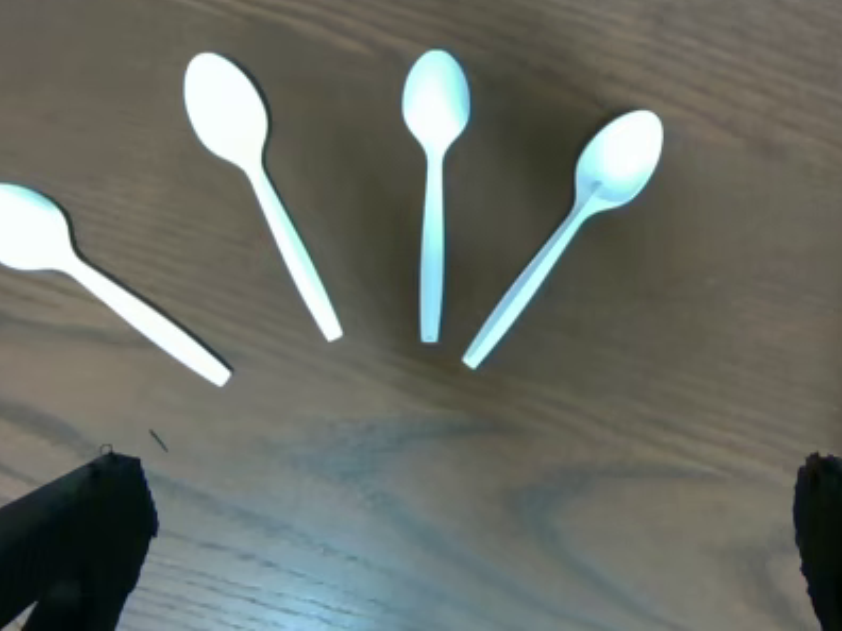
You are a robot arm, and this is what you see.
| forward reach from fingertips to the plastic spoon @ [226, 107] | 11 in |
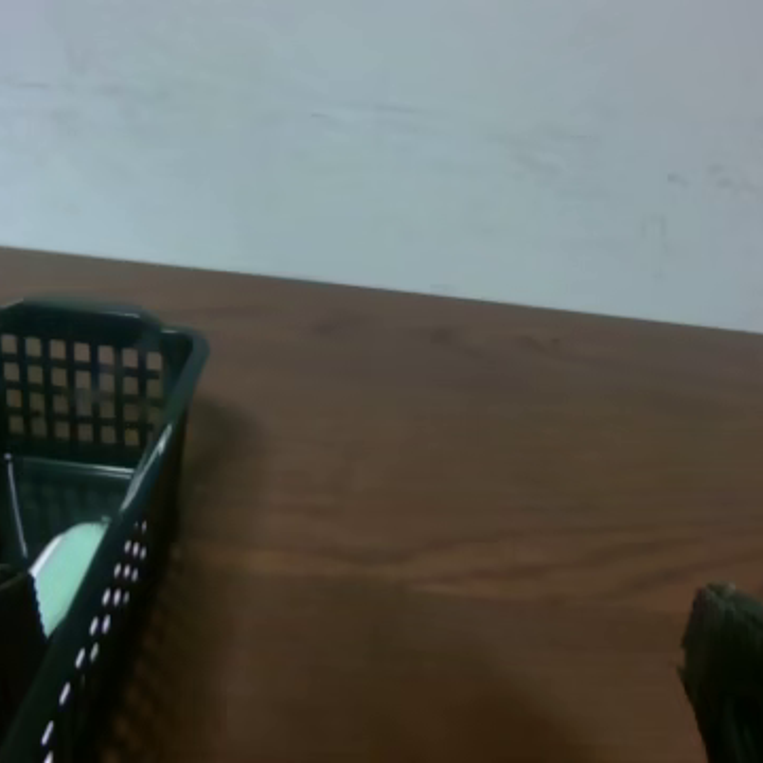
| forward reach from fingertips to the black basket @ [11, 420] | 10 in |
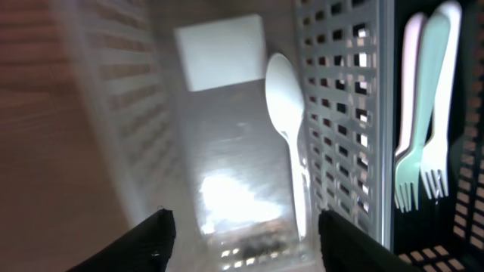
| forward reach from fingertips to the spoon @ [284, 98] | 5 in |
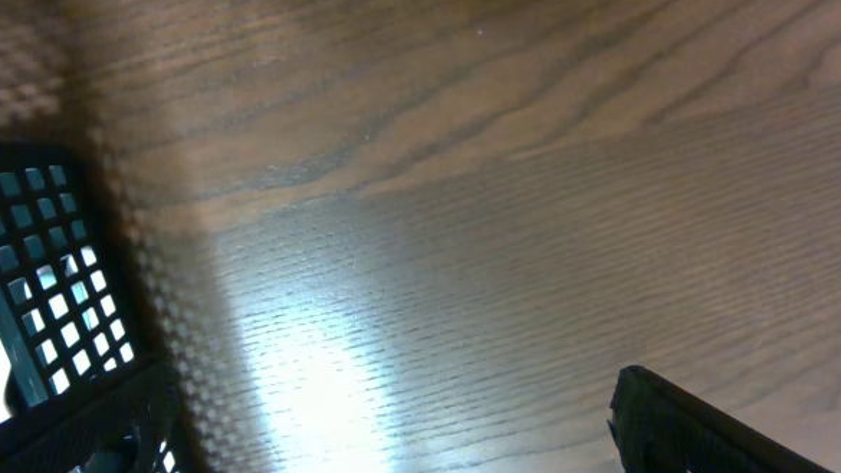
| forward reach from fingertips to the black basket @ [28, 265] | 3 in |
